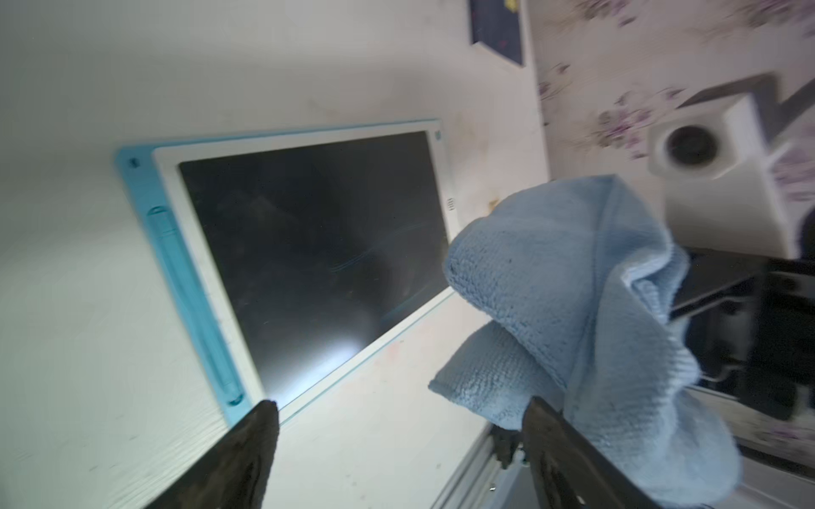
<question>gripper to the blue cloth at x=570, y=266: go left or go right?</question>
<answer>right</answer>
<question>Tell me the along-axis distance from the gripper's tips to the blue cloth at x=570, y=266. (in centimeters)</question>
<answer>6.5 centimeters</answer>
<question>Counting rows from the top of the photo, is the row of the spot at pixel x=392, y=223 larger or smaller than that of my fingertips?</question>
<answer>smaller</answer>
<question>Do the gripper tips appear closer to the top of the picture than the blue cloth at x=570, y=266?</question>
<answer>no</answer>
